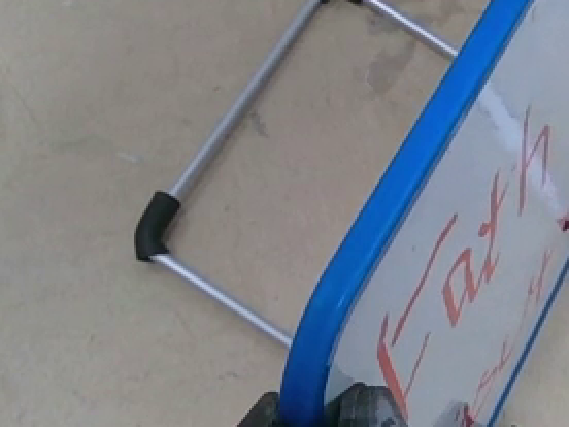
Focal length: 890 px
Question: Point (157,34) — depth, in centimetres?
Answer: I'd say 36.5 centimetres.

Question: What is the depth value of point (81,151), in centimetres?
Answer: It's 34.3 centimetres away.

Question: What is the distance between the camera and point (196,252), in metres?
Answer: The depth is 0.338 metres.

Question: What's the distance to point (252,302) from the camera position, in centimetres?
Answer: 33.5 centimetres from the camera.

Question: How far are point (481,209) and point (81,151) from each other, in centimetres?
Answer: Roughly 20.8 centimetres in a straight line.

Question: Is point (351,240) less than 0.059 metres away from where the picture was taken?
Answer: no

